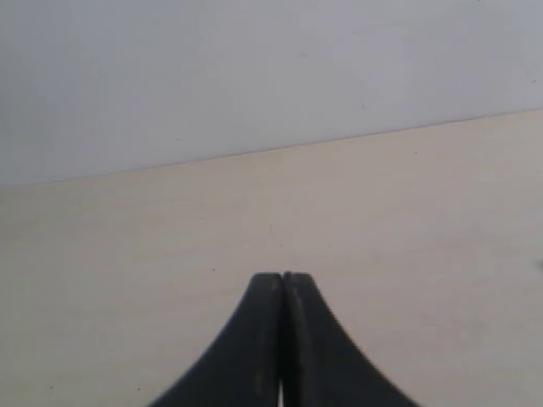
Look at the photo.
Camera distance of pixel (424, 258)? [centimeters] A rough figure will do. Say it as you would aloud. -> Forty-six centimetres
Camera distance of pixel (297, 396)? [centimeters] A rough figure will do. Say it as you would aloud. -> Eight centimetres
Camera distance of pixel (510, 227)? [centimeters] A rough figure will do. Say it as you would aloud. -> Forty-eight centimetres
